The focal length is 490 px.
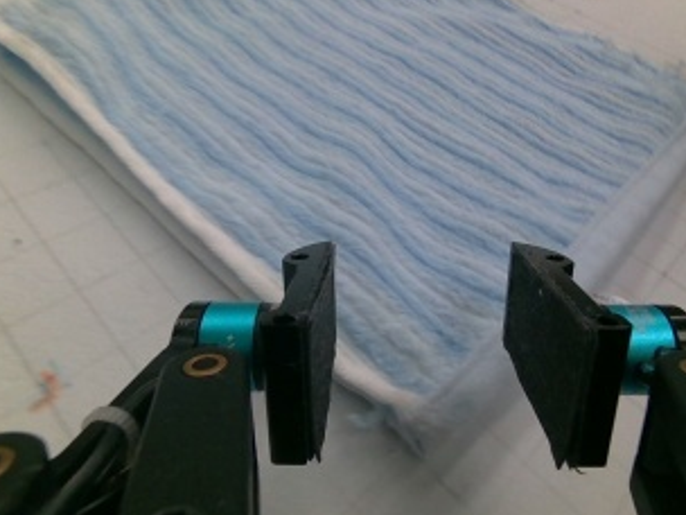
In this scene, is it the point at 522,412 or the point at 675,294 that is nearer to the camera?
the point at 522,412

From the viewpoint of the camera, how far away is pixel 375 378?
13.7 centimetres

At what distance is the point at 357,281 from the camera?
0.160m

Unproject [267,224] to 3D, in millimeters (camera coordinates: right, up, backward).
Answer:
(-25, 11, -168)

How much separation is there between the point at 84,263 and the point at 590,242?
0.178m

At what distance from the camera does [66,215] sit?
6.52 inches

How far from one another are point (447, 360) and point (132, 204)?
0.385 ft

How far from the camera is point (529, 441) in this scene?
130 millimetres

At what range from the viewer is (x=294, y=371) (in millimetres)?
75

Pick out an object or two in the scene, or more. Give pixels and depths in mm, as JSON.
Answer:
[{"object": "towel", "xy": [382, 147], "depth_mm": 208}]

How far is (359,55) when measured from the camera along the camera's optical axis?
0.855 ft

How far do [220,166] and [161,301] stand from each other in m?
0.061

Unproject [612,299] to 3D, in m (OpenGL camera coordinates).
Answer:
(0.096, -0.015, -0.167)

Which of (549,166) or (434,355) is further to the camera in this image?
(549,166)

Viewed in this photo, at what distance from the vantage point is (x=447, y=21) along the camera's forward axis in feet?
0.992

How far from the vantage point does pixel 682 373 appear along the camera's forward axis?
0.063 meters

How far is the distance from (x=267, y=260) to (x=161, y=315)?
35 millimetres

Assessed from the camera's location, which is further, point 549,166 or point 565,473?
point 549,166
